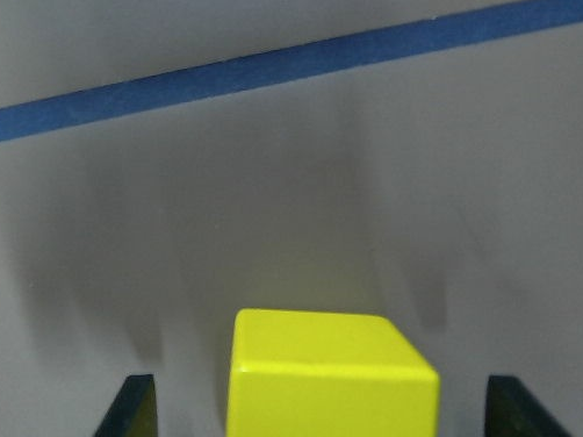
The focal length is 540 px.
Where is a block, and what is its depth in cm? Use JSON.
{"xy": [335, 396], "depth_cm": 13.0}
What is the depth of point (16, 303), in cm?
17.5
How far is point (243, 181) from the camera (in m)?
0.173
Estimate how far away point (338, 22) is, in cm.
16.8
